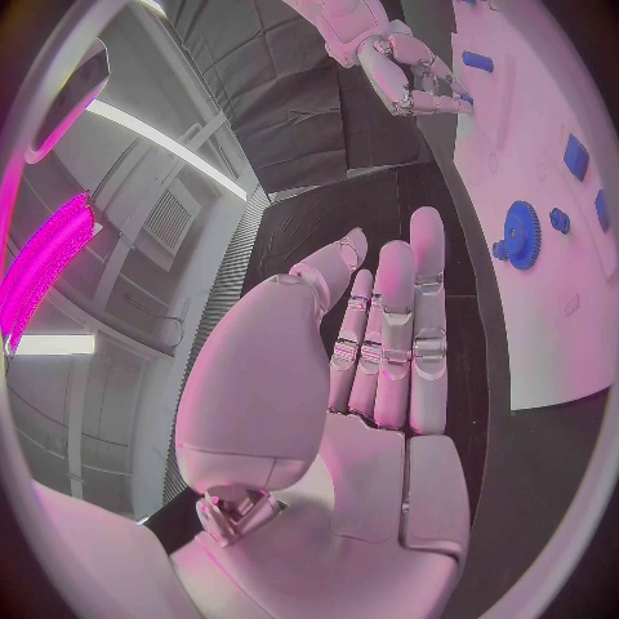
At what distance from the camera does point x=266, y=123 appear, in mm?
883 mm
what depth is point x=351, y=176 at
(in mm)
1087 mm
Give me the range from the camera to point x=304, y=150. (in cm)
101.7 cm
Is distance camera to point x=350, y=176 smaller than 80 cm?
No
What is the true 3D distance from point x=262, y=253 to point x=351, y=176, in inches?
30.2 in
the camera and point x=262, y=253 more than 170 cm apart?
No
